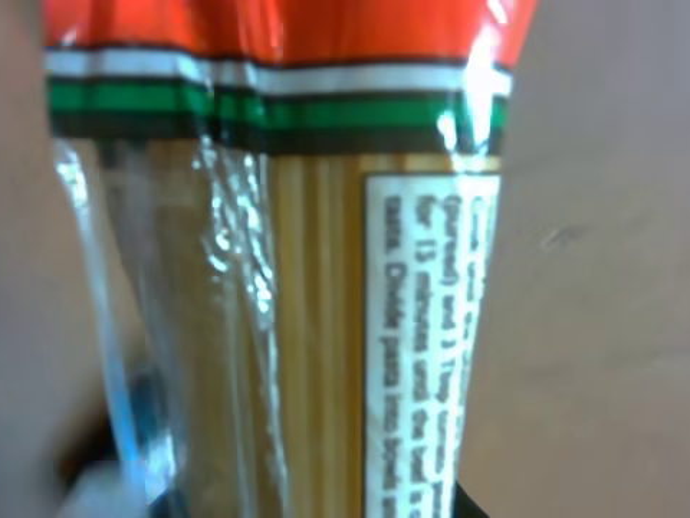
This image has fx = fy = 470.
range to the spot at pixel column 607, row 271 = 269 mm
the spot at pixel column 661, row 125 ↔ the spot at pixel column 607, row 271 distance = 84 mm
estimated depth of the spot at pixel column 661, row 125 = 222 mm
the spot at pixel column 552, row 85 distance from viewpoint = 226 mm
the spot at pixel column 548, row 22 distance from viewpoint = 212 mm
